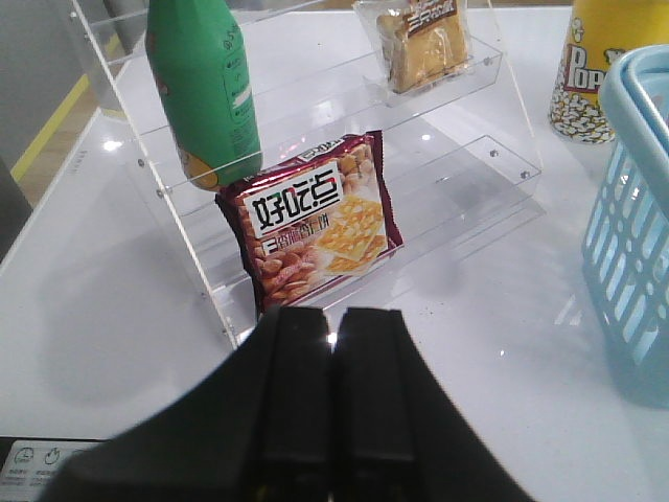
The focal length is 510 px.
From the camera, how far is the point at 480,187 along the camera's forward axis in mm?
554

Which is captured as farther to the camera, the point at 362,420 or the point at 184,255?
the point at 184,255

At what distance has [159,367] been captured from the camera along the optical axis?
0.420 m

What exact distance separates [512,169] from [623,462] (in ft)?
1.023

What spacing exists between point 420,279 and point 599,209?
160mm

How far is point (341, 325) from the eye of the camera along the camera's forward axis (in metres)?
0.109

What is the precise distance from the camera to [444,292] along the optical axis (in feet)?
1.512

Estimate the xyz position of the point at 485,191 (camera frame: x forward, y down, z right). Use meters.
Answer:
(0.550, -0.038, 0.161)

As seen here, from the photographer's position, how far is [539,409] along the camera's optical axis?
1.264 ft

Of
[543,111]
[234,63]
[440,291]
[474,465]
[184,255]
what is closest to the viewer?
[474,465]

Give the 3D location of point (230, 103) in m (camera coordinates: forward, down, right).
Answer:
(0.364, -0.088, -0.074)

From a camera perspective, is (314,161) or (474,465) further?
(314,161)

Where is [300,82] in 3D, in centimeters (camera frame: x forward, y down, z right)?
(71.2, -20.2, -4.8)

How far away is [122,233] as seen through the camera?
0.526m

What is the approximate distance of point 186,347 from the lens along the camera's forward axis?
1.417ft

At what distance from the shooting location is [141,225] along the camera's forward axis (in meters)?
0.534

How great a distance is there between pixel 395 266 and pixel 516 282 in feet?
0.359

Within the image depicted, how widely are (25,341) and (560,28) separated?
2.664ft

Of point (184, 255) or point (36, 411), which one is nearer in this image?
point (36, 411)

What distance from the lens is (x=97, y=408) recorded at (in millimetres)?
398

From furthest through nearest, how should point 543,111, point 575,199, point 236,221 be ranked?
1. point 543,111
2. point 575,199
3. point 236,221

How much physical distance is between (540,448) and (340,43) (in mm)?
626

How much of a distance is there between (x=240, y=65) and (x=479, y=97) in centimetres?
41.4
